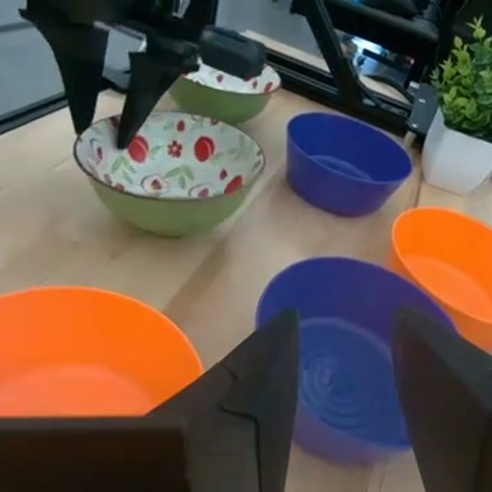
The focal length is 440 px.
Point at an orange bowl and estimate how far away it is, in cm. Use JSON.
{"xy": [453, 254], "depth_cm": 36.8}
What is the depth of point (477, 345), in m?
0.295
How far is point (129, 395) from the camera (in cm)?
21.1
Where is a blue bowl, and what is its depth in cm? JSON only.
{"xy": [346, 294], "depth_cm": 28.1}
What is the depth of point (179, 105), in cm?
41.5
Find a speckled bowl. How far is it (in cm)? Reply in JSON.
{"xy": [209, 93], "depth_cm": 38.7}
